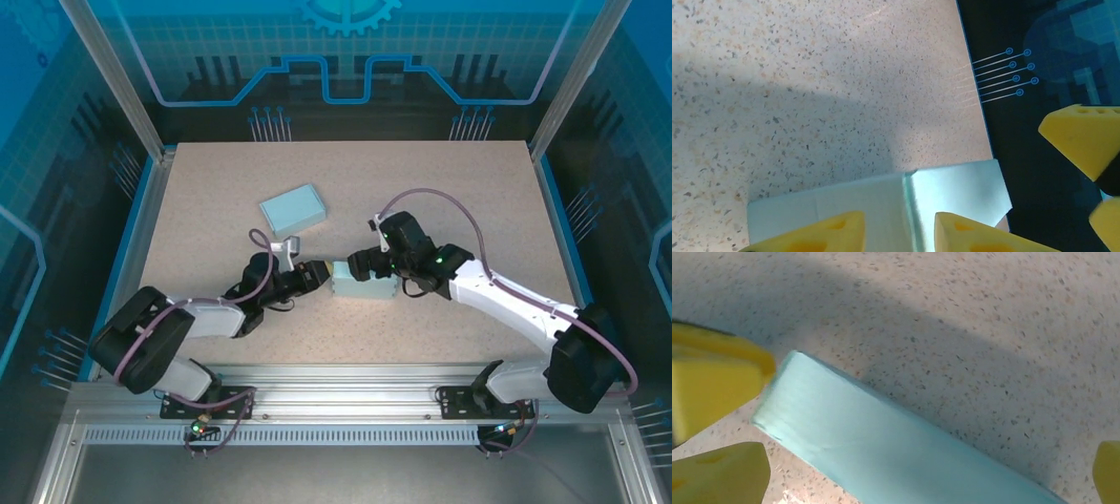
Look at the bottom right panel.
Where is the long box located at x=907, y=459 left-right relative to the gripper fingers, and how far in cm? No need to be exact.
1 to the left
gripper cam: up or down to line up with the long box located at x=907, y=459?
down
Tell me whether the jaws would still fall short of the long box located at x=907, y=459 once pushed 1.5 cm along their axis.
yes
